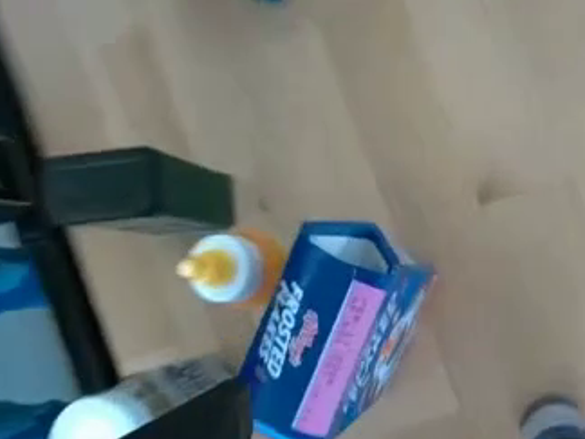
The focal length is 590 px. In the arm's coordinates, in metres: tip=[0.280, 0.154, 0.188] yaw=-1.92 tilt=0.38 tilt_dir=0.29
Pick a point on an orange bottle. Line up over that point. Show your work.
Orange bottle: pixel (233, 264)
Where the gripper would land: (485, 321)
Error right in the image ≈ -0.092 m
Error up in the image ≈ 0.028 m
Image right, in the arm's axes = (cos(yaw), sin(yaw)) = (cos(-1.92), sin(-1.92)) = (-0.342, -0.940)
Image up, in the arm's axes = (-sin(yaw), cos(yaw)) = (0.940, -0.342)
Move = error right * image right + error up * image up = -0.092 * (-0.342, -0.940) + 0.028 * (0.940, -0.342) = (0.058, 0.077) m
New position = tip + move = (0.280, 0.154) + (0.058, 0.077) = (0.338, 0.231) m
Distance to move = sqrt(0.058^2 + 0.077^2) = 0.096 m
Lined up to begin with (within 0.02 m)? 0.096 >= 0.02, so no
